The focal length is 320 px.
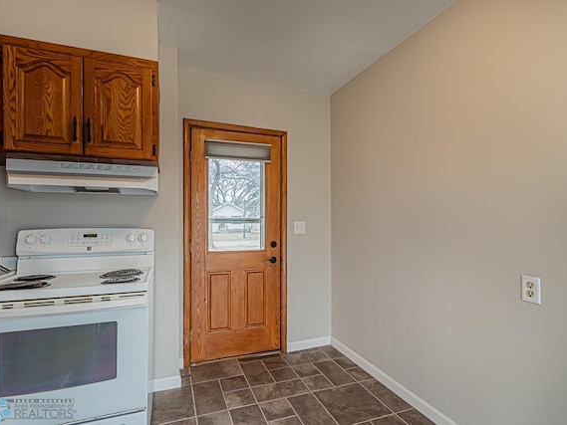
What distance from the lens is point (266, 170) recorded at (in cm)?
316

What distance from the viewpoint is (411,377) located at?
225 centimetres

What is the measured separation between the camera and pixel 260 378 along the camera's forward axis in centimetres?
263

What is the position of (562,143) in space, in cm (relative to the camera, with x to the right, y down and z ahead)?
(125, -31, 138)

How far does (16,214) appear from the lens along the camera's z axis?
2.08 meters

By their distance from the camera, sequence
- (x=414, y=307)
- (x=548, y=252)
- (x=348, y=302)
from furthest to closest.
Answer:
1. (x=348, y=302)
2. (x=414, y=307)
3. (x=548, y=252)

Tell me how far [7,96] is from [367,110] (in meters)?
2.47

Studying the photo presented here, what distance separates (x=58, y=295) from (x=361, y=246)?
87.3 inches

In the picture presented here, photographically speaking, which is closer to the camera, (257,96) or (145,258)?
(145,258)

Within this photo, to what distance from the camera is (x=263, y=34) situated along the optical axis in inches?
91.8

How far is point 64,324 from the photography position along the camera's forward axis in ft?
4.92

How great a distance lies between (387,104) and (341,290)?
1802 mm

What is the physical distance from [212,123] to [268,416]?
7.89 ft

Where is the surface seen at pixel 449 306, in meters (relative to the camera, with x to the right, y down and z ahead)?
(1.05, 0.59, 1.95)

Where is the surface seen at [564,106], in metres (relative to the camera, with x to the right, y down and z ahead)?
(1.26, -0.48, 1.37)

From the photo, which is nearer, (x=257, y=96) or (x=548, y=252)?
(x=548, y=252)

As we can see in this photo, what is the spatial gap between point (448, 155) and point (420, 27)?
0.95 metres

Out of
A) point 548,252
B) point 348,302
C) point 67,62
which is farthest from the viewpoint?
point 348,302

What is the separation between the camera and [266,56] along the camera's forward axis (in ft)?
8.65

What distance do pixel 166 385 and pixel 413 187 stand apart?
7.89 ft

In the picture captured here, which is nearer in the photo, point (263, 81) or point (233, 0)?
point (233, 0)

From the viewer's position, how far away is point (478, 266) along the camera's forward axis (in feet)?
5.81

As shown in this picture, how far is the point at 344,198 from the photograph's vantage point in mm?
3125
